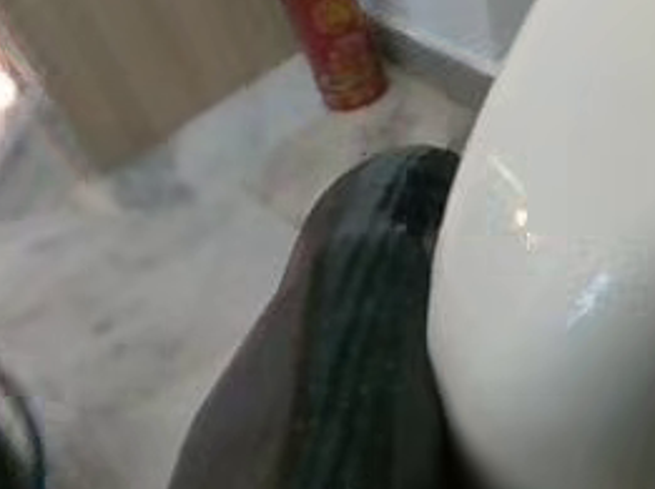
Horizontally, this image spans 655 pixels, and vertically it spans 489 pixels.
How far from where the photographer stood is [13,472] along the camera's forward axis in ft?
3.020

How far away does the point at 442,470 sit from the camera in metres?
0.062

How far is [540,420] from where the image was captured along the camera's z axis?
5.7 centimetres

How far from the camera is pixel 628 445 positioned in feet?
0.187

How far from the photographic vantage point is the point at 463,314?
0.061 meters
